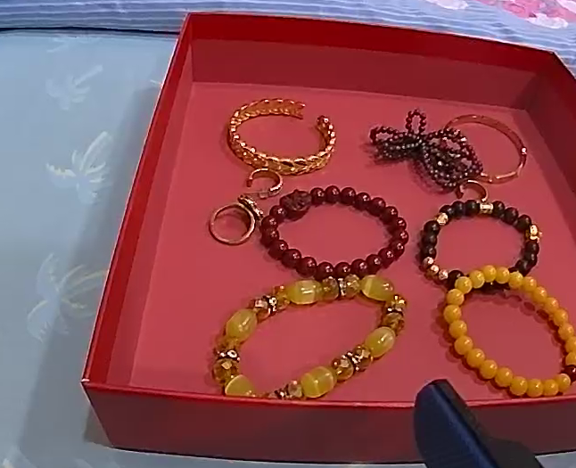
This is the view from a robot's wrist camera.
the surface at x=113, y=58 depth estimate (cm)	35.8
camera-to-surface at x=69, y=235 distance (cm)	24.1
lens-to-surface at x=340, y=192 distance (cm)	26.8
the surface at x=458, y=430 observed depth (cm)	9.6
